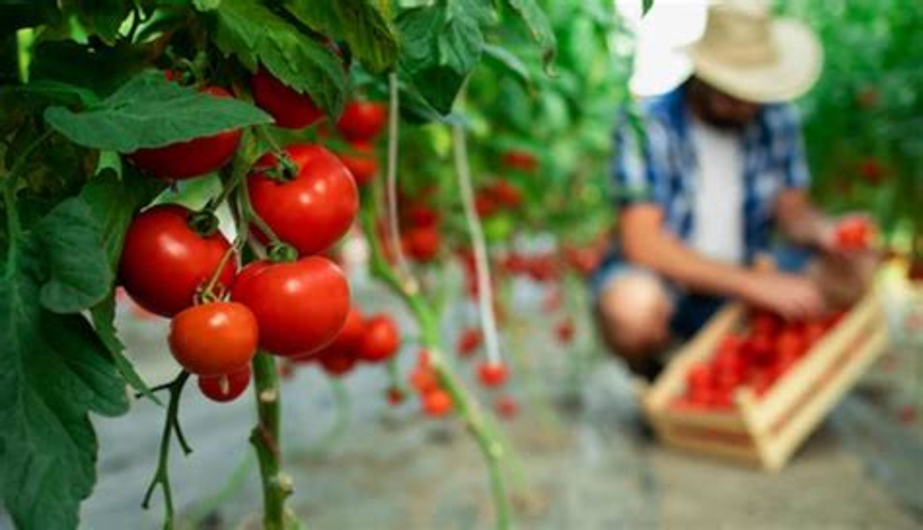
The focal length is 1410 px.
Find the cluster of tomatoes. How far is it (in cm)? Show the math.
Location: (287, 234)
Opposite edges: (201, 386), (310, 98)
Size in pixels = √((310 - 201)² + (386 - 98)²) = 308 px
Real size ≈ 20.6 cm
Depth = focal length · real size / size in pixels = 1410 · 20.6 / 308 = 94.3 cm
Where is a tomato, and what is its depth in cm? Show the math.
Location: (295, 302)
Opposite edges: (232, 291), (347, 314)
Size in pixels = √((347 - 232)² + (314 - 291)²) = 117 px
Real size ≈ 7.8 cm
Depth = focal length · real size / size in pixels = 1410 · 7.8 / 117 = 94.0 cm
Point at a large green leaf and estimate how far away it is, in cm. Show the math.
Location: (152, 115)
Opposite edges: (49, 123), (265, 113)
Size in pixels = √((265 - 49)² + (123 - 113)²) = 216 px
Real size ≈ 13.9 cm
Depth = focal length · real size / size in pixels = 1410 · 13.9 / 216 = 90.7 cm
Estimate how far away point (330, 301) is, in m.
0.95
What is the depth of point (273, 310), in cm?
93.5
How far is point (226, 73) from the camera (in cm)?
98.4
